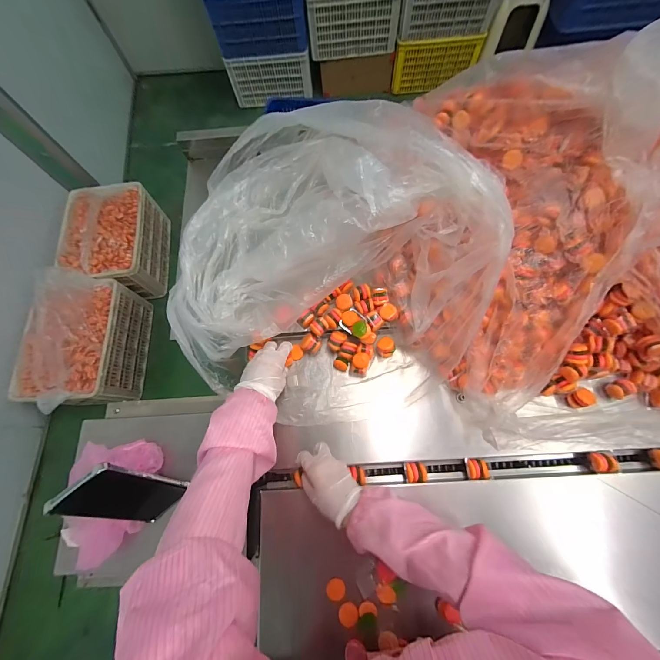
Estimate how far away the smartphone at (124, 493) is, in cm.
39.2
